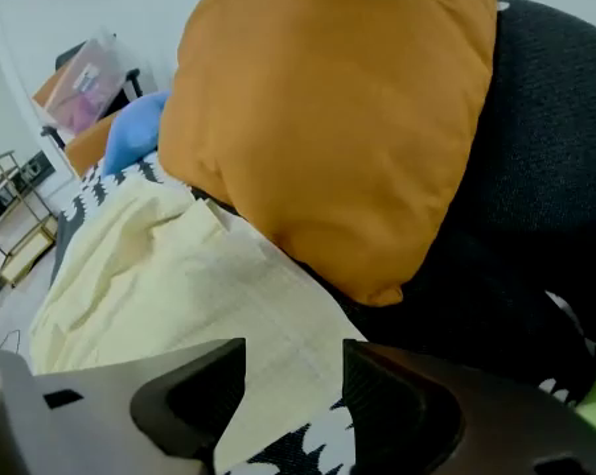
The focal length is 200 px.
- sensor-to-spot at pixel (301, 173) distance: 12.5 centimetres
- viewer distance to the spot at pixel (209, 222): 21.0 centimetres
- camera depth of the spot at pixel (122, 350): 12.0 centimetres
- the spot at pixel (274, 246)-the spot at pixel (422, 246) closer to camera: the spot at pixel (422, 246)
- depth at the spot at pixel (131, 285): 18.1 centimetres
